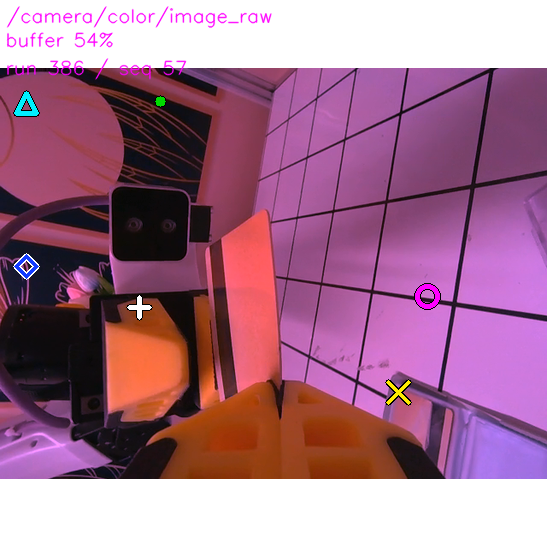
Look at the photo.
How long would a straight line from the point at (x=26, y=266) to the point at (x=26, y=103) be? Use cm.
30.0 centimeters.
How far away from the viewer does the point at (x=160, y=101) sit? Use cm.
71.3 centimeters.
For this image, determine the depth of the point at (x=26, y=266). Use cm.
63.1 centimeters.
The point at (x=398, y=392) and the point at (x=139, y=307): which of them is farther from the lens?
The point at (x=398, y=392).
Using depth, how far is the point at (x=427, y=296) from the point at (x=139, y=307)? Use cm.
25.1 centimeters.
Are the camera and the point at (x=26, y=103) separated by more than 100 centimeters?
No.
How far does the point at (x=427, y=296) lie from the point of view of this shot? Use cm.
30.4 centimeters.
